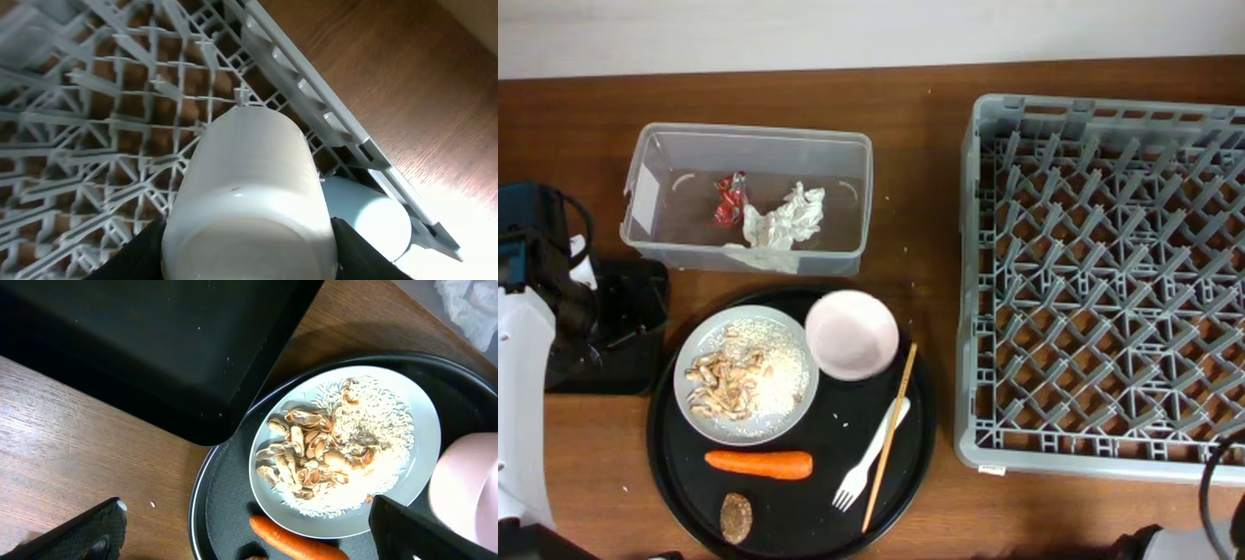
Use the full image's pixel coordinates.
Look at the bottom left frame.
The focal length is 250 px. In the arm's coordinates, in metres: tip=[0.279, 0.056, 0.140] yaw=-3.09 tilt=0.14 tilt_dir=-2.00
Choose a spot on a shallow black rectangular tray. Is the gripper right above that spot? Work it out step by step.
Shallow black rectangular tray: at (156, 343)
Where the gripper would land: (239, 412)
Error right in the picture ≈ -0.069 m
Error up in the picture ≈ 0.055 m
Picture right, in the arm's axes = (cos(yaw), sin(yaw)) = (cos(-3.09), sin(-3.09)) = (-0.999, -0.052)
Picture up, in the arm's axes = (-sin(yaw), cos(yaw)) = (0.052, -0.999)
Move = error right * picture right + error up * picture up = -0.069 * (-0.999, -0.052) + 0.055 * (0.052, -0.999) = (0.072, -0.051) m
Goal = tip + move = (0.279, 0.056) + (0.072, -0.051) = (0.351, 0.005) m
Distance to move = sqrt(0.072^2 + (-0.051)^2) = 0.088 m
Lined up (within 0.02 m)? 0.088 >= 0.02, so no
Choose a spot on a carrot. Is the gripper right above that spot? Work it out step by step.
Carrot: at (299, 544)
Where the gripper would land: (239, 412)
Error right in the picture ≈ 0.064 m
Error up in the picture ≈ -0.150 m
Picture right, in the arm's axes = (cos(yaw), sin(yaw)) = (cos(-3.09), sin(-3.09)) = (-0.999, -0.052)
Picture up, in the arm's axes = (-sin(yaw), cos(yaw)) = (0.052, -0.999)
Move = error right * picture right + error up * picture up = 0.064 * (-0.999, -0.052) + (-0.150) * (0.052, -0.999) = (-0.072, 0.147) m
Goal = tip + move = (0.279, 0.056) + (-0.072, 0.147) = (0.207, 0.203) m
Distance to move = sqrt((-0.072)^2 + 0.147^2) = 0.164 m
Lined up (within 0.02 m)? 0.164 >= 0.02, so no
